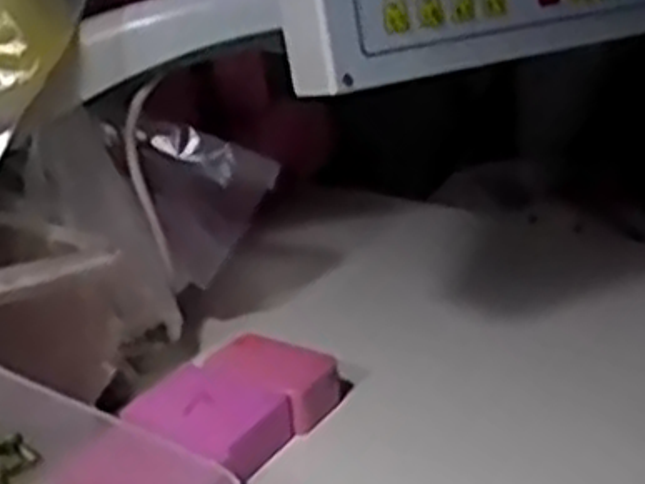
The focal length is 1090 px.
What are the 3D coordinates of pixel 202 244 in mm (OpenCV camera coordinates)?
(-72, 2, 658)

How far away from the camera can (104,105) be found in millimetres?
644

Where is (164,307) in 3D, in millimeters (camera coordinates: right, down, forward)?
(-94, 39, 652)

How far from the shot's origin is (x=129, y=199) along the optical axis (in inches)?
25.09

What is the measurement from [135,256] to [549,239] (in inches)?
12.45

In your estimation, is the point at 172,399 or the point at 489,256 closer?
the point at 172,399

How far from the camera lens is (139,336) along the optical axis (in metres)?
0.648

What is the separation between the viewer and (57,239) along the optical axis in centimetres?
59.4

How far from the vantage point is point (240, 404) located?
1.907 feet

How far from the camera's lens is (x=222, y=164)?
25.82 inches

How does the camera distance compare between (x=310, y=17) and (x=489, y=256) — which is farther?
(x=489, y=256)

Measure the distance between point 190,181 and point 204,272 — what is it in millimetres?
63

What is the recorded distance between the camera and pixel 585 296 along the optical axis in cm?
75.3

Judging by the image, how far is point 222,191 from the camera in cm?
65.1

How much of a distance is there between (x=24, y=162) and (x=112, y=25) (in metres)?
0.090

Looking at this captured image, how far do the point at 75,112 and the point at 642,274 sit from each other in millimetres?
389

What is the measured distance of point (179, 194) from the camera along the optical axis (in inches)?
25.34

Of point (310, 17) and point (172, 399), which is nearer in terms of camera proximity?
point (310, 17)

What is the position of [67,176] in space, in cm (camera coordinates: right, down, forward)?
(-14.1, -3.6, 61.3)

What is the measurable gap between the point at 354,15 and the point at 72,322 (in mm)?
211

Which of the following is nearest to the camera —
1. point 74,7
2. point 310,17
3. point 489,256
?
point 310,17

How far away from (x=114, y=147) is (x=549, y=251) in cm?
33.1

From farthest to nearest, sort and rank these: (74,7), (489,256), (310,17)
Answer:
(489,256) → (74,7) → (310,17)
